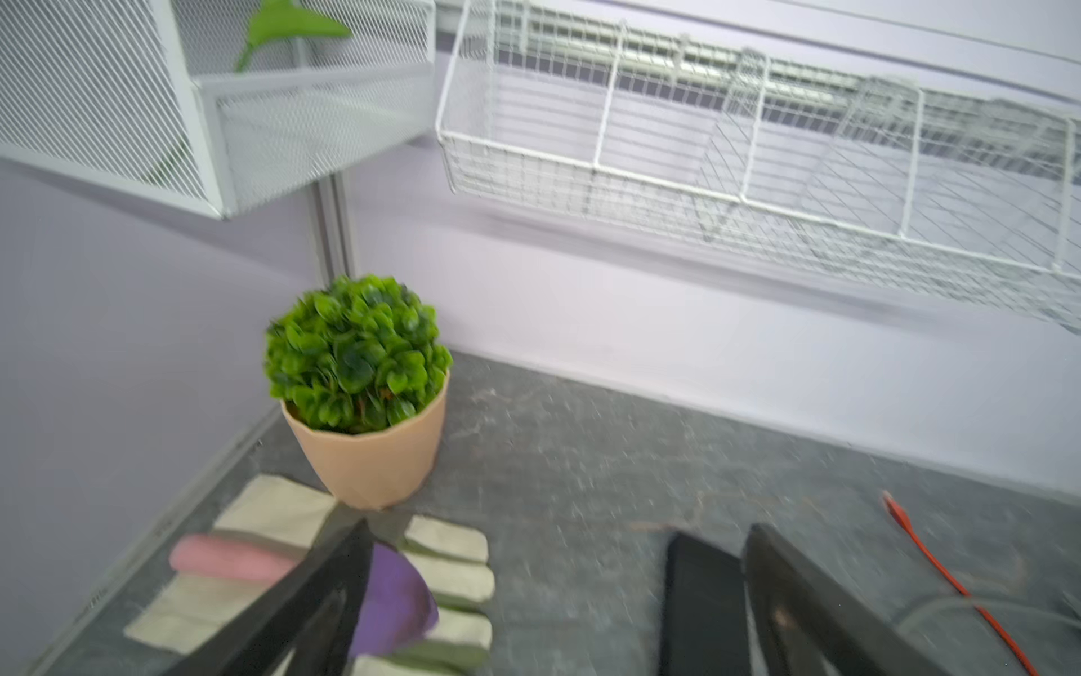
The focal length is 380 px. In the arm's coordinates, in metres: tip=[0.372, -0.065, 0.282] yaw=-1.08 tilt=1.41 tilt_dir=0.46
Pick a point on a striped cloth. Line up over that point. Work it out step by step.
Striped cloth: at (274, 514)
Where the gripper would land: below the picture
Gap right in the picture ≈ -0.197 m
Gap up in the picture ≈ 0.147 m
Picture right, in the arm's axes = (cos(yaw), sin(yaw)) = (cos(-1.08), sin(-1.08)) = (0.471, -0.882)
Picture up, in the arm's axes = (-sin(yaw), cos(yaw)) = (0.882, 0.471)
Move = gap right × picture right + gap up × picture up = -0.197 × (0.471, -0.882) + 0.147 × (0.882, 0.471) = (0.037, 0.243) m
New position = tip + move = (0.372, -0.065) + (0.037, 0.243) = (0.409, 0.178) m
Length of the move = √(0.037² + 0.243²) = 0.246 m
Lined up already (within 0.02 m)? 0.246 ≥ 0.02, so no
